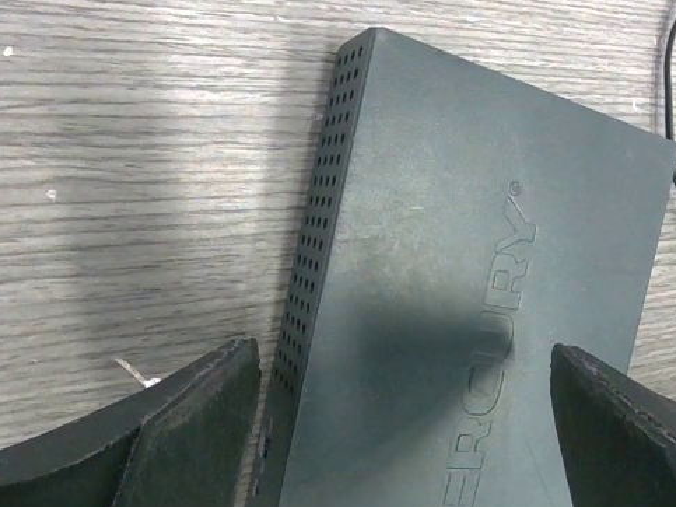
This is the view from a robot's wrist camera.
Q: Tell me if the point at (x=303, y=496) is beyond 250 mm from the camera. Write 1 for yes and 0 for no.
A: 0
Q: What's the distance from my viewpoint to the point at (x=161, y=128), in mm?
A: 147
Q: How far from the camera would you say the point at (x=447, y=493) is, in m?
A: 0.151
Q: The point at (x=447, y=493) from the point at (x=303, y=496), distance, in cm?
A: 3.9
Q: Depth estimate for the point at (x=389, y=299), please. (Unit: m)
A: 0.140
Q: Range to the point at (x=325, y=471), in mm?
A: 139
